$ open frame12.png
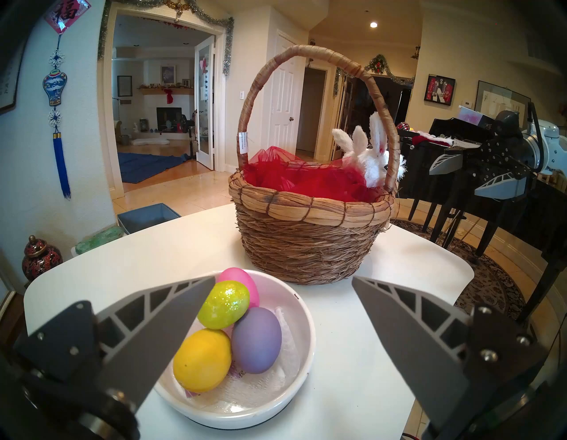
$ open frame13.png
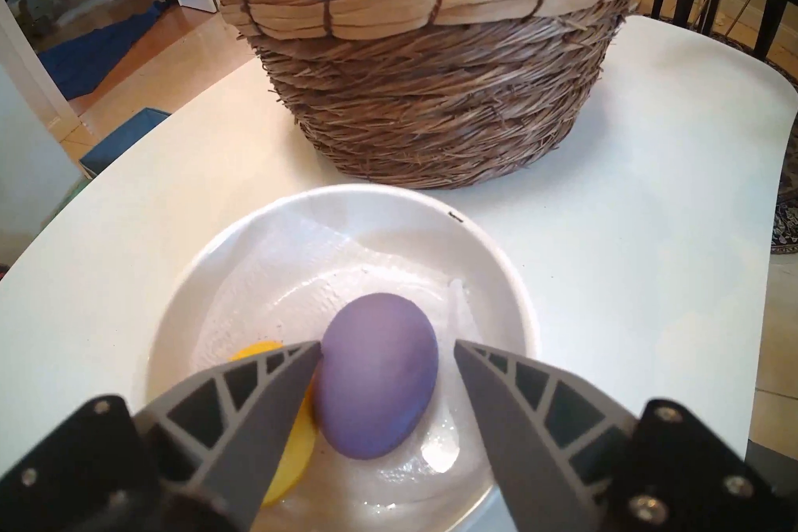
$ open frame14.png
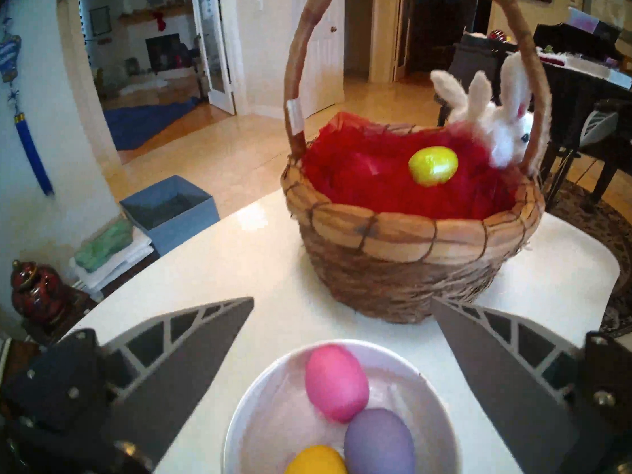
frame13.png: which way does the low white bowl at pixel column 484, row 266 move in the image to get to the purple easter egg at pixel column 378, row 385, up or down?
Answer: Down.
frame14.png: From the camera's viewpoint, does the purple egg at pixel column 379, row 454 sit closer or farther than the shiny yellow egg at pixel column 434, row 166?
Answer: Closer.
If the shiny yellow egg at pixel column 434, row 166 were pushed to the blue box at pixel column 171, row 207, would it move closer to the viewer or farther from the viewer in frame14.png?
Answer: Farther.
